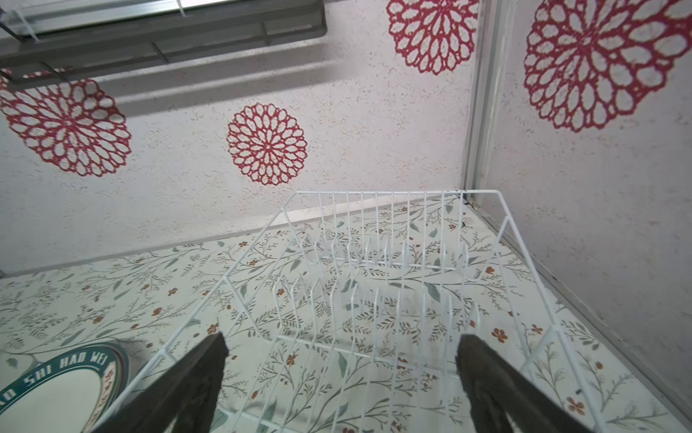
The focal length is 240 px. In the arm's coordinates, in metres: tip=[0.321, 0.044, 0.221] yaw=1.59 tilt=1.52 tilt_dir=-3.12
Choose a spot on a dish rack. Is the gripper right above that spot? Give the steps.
Dish rack: pixel (371, 301)
Where the gripper would land: below the picture
Error right in the picture ≈ 0.011 m
Error up in the picture ≈ 0.197 m
Picture right, in the arm's axes = (cos(yaw), sin(yaw)) = (cos(1.59), sin(1.59)) = (-0.019, 1.000)
Picture up, in the arm's axes = (-sin(yaw), cos(yaw)) = (-1.000, -0.019)
Move = error right × picture right + error up × picture up = 0.011 × (-0.019, 1.000) + 0.197 × (-1.000, -0.019) = (-0.197, 0.007) m
Goal = tip + move = (0.321, 0.044) + (-0.197, 0.007) = (0.124, 0.051) m
Distance to move = √((-0.197)² + 0.007²) = 0.197 m
Lined up (within 0.02 m)? 0.197 ≥ 0.02, so no
